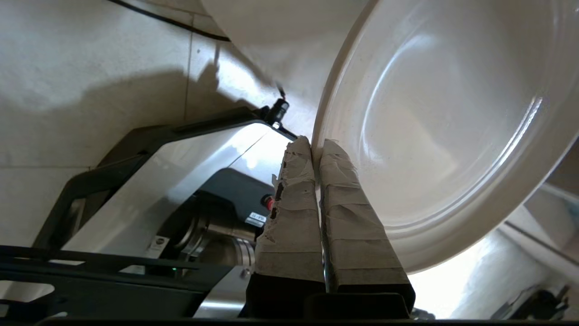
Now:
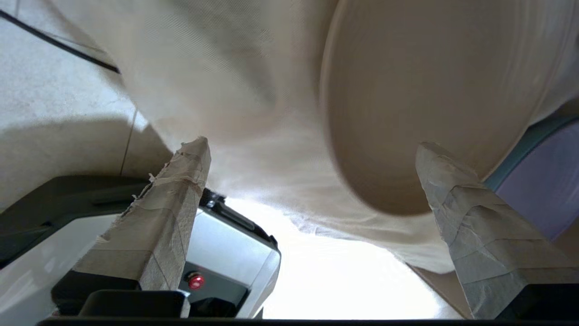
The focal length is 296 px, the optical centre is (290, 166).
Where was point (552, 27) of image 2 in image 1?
out of view
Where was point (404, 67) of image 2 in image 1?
out of view
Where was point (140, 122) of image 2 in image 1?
[194, 71]
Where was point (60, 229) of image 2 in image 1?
[153, 155]
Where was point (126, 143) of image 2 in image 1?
[184, 94]
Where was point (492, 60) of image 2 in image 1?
out of view
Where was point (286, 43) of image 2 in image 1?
out of view
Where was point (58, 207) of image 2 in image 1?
[146, 139]
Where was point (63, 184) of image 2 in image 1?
[142, 130]
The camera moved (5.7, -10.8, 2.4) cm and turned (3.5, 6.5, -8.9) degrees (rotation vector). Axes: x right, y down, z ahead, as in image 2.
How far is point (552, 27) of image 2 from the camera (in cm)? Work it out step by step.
In image 1: out of view, so can't triangulate
Depth by eye: about 21.3 cm
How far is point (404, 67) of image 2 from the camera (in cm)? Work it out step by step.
In image 1: out of view, so can't triangulate
Depth by eye: about 18.7 cm
